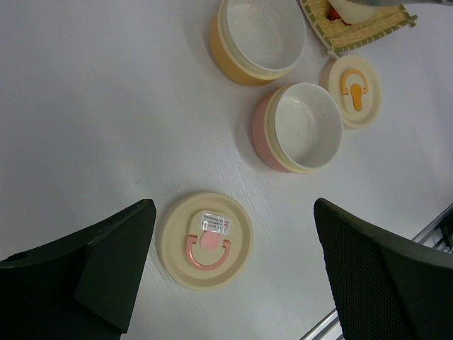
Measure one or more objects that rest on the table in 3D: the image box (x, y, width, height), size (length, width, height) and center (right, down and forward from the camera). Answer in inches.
1. pink bowl: [252, 92, 41, 81]; [3.9, 1.3, 1.3]; [1.9, -1.7, 14.1] in

